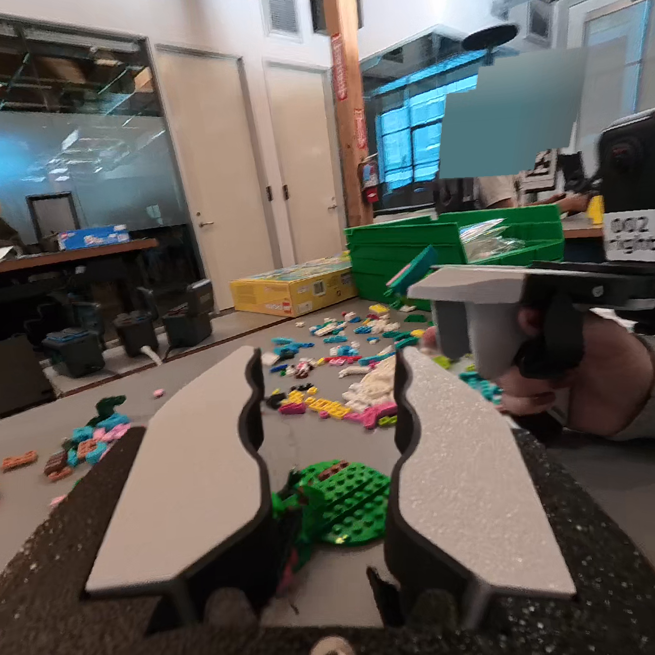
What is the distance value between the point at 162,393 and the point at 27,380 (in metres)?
0.237

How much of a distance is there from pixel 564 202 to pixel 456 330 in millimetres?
2084

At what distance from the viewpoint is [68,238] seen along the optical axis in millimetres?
1805

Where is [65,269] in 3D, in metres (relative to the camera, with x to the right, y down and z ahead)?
(-1.004, -0.203, 1.609)

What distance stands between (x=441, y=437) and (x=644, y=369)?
0.717ft

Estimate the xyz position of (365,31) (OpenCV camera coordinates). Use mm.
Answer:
(432, -3224, 5032)

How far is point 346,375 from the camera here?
0.431m

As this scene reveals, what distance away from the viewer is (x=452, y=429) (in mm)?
89

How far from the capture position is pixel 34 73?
338.1cm

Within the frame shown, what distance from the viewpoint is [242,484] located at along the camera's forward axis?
0.246ft

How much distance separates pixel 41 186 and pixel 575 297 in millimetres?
4143

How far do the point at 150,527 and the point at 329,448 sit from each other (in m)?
0.239

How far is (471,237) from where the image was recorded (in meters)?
0.639

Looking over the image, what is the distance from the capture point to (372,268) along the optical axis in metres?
0.732

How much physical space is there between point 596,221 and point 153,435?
196.7cm

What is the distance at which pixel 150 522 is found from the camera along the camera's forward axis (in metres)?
0.067

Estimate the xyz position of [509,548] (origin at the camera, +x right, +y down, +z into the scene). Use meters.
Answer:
(0.030, 0.037, 0.063)

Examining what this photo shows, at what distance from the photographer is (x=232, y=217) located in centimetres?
460.1
